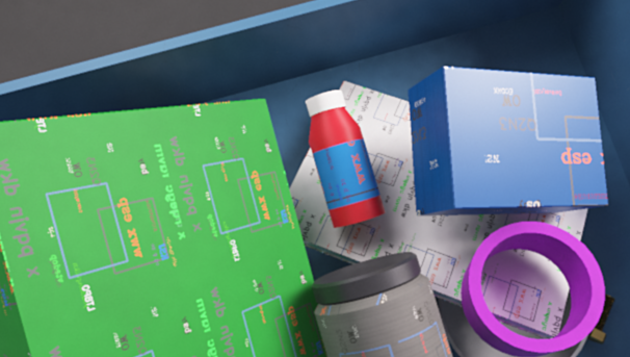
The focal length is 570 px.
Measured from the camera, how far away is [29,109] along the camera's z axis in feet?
1.581

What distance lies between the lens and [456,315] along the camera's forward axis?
0.498 m

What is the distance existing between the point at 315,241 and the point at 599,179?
22.5 cm

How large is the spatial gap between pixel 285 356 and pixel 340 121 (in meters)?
0.179

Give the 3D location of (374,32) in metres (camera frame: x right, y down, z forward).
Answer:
(0.054, -0.132, 0.517)

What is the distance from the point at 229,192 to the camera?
1.248 feet

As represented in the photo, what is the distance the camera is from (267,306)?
0.383m

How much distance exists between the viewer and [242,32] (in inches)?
17.89

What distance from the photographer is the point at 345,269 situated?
16.56 inches

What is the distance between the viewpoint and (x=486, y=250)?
0.406m

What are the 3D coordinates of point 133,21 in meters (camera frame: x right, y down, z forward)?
(-0.184, -0.159, 0.588)

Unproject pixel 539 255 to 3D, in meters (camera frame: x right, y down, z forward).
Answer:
(0.183, 0.063, 0.456)

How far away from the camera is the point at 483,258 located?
40.4cm

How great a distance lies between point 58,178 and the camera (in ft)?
1.011
